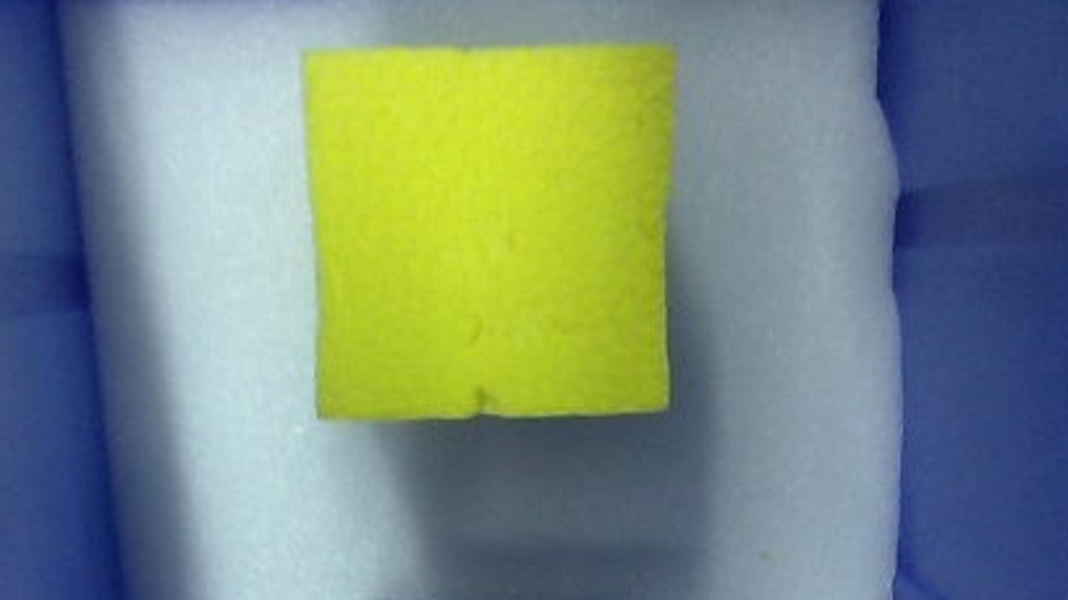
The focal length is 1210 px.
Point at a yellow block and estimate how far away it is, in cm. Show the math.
Position in the image: (490, 182)
Edge pixels: (489, 50), (496, 412)
Size in the image = √((496 - 489)² + (412 - 50)²) = 362 px
True size ≈ 5.7 cm
Distance from the camera = focal length · true size / size in the image = 1210 · 5.7 / 362 = 19.1 cm
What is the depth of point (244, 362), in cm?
26.2
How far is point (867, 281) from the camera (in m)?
0.26
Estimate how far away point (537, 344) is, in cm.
19.8
